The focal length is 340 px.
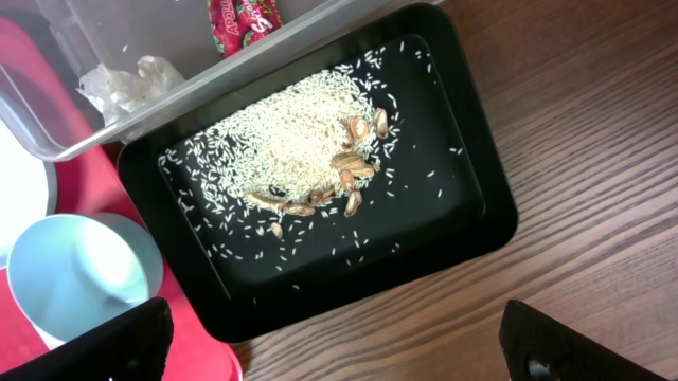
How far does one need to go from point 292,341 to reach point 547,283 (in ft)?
0.79

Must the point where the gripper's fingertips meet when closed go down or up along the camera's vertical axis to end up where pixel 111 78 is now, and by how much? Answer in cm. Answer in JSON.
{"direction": "up", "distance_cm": 10.2}

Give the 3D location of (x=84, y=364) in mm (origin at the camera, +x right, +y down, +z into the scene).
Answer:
(-47, 32, 63)

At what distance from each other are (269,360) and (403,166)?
0.23 meters

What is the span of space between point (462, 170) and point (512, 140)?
0.05 meters

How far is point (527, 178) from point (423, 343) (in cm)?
17.7

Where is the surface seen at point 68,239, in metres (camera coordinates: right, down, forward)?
(-0.243, 0.046, 0.309)

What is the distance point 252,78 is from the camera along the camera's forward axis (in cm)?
25.7

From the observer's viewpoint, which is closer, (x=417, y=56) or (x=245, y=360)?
(x=417, y=56)

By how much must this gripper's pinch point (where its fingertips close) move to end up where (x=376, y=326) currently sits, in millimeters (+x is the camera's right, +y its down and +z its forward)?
(39, 94, 228)

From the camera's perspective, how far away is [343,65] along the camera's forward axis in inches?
10.68

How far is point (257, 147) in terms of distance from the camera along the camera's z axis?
28.9 cm

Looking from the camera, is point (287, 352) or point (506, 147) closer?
point (506, 147)

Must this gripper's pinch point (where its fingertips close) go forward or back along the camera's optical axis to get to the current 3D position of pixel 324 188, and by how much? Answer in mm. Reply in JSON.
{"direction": "forward", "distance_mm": 195}

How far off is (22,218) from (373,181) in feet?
1.06

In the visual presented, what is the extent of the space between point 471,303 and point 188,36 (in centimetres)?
33.3

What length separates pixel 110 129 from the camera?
0.20m

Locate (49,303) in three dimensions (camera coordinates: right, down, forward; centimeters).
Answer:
(-25.1, 10.0, 29.8)

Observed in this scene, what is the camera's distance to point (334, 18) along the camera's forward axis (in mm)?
191

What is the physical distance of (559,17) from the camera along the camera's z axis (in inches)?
10.11

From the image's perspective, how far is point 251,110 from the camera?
11.13 inches

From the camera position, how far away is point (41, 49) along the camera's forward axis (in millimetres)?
275

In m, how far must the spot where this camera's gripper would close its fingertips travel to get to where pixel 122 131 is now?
0.18

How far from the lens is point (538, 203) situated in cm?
28.8

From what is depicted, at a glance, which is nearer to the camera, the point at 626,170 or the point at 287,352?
the point at 626,170
